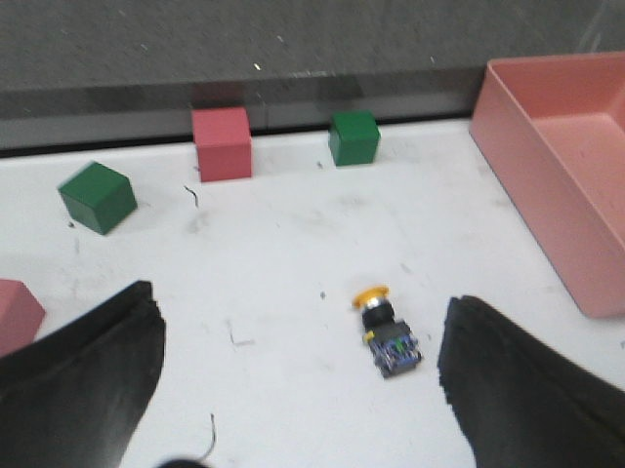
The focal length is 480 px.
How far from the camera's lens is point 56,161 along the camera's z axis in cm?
55.0

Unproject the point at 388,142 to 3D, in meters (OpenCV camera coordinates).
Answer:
(0.096, -0.089, 0.613)

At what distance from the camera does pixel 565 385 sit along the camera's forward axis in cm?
7.4

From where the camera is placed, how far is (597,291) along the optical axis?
0.45 m

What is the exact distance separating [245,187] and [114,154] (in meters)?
0.16

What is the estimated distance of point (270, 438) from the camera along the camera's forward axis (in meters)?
0.38

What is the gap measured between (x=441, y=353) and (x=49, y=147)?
0.57m

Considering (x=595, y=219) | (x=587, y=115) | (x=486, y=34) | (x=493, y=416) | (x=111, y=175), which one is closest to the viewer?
(x=493, y=416)

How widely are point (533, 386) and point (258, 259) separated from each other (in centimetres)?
41.7

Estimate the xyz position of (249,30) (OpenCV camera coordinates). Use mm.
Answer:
(-78, -221, 586)

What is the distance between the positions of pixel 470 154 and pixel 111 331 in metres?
0.58

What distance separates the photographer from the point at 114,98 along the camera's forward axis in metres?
0.52

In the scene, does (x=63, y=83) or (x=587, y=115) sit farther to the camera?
(x=587, y=115)

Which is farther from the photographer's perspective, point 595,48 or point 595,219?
point 595,48

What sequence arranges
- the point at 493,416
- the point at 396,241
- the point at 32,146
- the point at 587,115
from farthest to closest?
1. the point at 587,115
2. the point at 32,146
3. the point at 396,241
4. the point at 493,416

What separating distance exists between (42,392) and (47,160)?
0.56 metres

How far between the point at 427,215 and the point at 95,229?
0.35 metres

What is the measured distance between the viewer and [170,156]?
1.867ft

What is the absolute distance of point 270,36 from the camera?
1.909 feet

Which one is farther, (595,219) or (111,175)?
(111,175)

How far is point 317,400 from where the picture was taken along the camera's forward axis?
40.2 cm

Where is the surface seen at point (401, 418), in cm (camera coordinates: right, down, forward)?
(7.3, 17.1, 39.9)

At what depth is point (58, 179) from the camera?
534 mm
